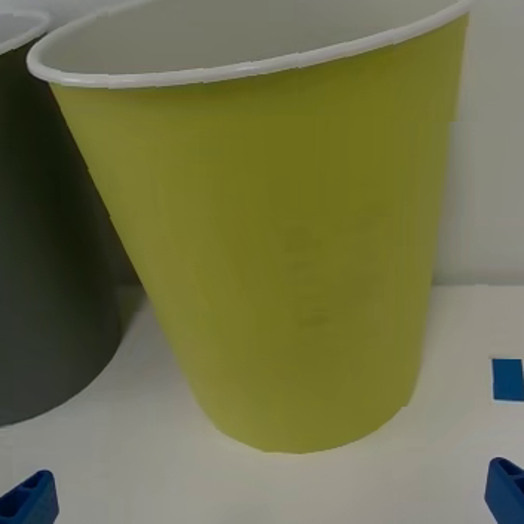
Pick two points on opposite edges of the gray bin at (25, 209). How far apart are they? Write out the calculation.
True size ≈ 27.6 cm
Edge pixels: (25, 14), (25, 420)
Apparent size = 420 − 14 = 406 px
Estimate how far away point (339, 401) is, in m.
0.323
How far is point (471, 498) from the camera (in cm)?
31.2
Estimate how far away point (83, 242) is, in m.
0.394
